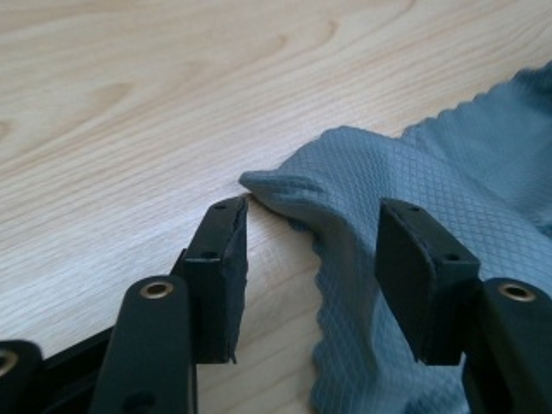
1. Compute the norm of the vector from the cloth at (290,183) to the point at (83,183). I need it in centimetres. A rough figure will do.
About 8 centimetres apart.
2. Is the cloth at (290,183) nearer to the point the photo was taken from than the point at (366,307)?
Nope
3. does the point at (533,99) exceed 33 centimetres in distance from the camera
Nope
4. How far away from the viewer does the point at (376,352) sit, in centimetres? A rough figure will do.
That's 10 centimetres.
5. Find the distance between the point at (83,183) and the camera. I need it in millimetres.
Close to 143 millimetres.
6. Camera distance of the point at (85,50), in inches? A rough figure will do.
Approximately 7 inches.
